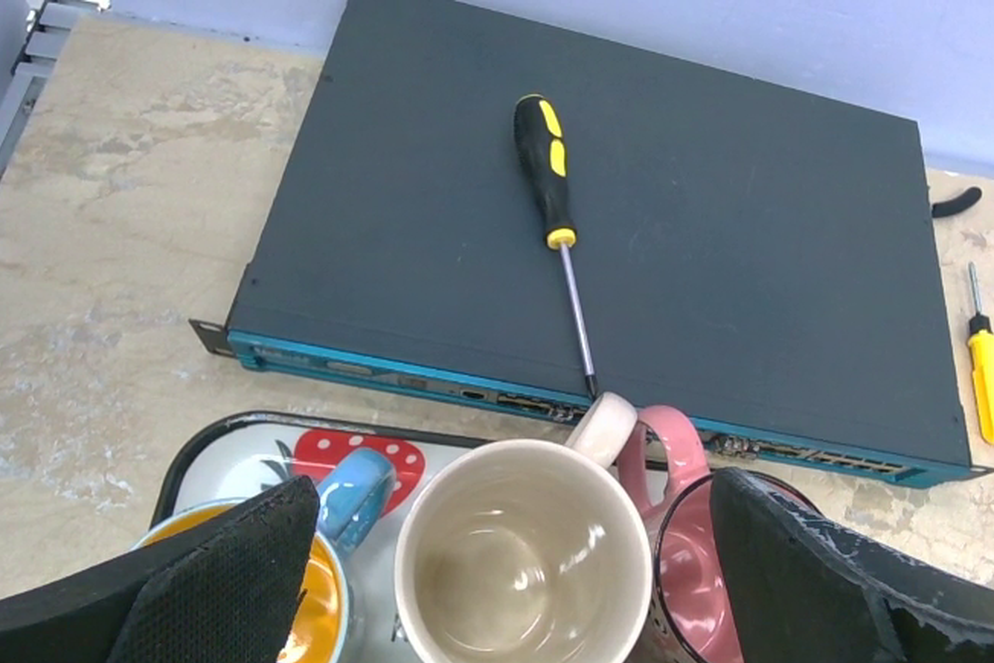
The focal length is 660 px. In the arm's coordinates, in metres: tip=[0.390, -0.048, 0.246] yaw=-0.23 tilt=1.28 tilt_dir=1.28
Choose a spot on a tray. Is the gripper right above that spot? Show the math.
Tray: at (258, 448)
Going straight down, the gripper lands at: (454, 598)
Gap right in the image ≈ -0.111 m
Gap up in the image ≈ 0.075 m
Image right, in the arm's axes = (cos(yaw), sin(yaw)) = (cos(-0.23), sin(-0.23)) = (0.974, -0.228)
Image up, in the arm's axes = (-sin(yaw), cos(yaw)) = (0.228, 0.974)
Move = gap right × image right + gap up × image up = -0.111 × (0.974, -0.228) + 0.075 × (0.228, 0.974) = (-0.091, 0.098) m
New position = tip + move = (0.390, -0.048) + (-0.091, 0.098) = (0.299, 0.050) m
Distance to move = √((-0.091)² + 0.098²) = 0.134 m
Lined up (within 0.02 m)? 0.134 ≥ 0.02, so no
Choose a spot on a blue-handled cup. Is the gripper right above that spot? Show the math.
Blue-handled cup: at (355, 488)
Going straight down, the gripper lands at: (454, 598)
Gap right in the image ≈ -0.048 m
Gap up in the image ≈ 0.032 m
Image right, in the arm's axes = (cos(yaw), sin(yaw)) = (cos(-0.23), sin(-0.23)) = (0.974, -0.228)
Image up, in the arm's axes = (-sin(yaw), cos(yaw)) = (0.228, 0.974)
Move = gap right × image right + gap up × image up = -0.048 × (0.974, -0.228) + 0.032 × (0.228, 0.974) = (-0.039, 0.042) m
New position = tip + move = (0.390, -0.048) + (-0.039, 0.042) = (0.351, -0.006) m
Distance to move = √((-0.039)² + 0.042²) = 0.057 m
Lined up (within 0.02 m)? 0.057 ≥ 0.02, so no
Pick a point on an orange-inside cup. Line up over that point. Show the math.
Orange-inside cup: at (311, 648)
Going straight down, the gripper lands at: (454, 598)
Gap right in the image ≈ -0.055 m
Gap up in the image ≈ -0.030 m
Image right, in the arm's axes = (cos(yaw), sin(yaw)) = (cos(-0.23), sin(-0.23)) = (0.974, -0.228)
Image up, in the arm's axes = (-sin(yaw), cos(yaw)) = (0.228, 0.974)
Move = gap right × image right + gap up × image up = -0.055 × (0.974, -0.228) + (-0.030) × (0.228, 0.974) = (-0.060, -0.017) m
New position = tip + move = (0.390, -0.048) + (-0.060, -0.017) = (0.330, -0.065) m
Distance to move = √((-0.060)² + (-0.017)²) = 0.062 m
Lined up before the move (within 0.02 m)? 0.062 ≥ 0.02, so no
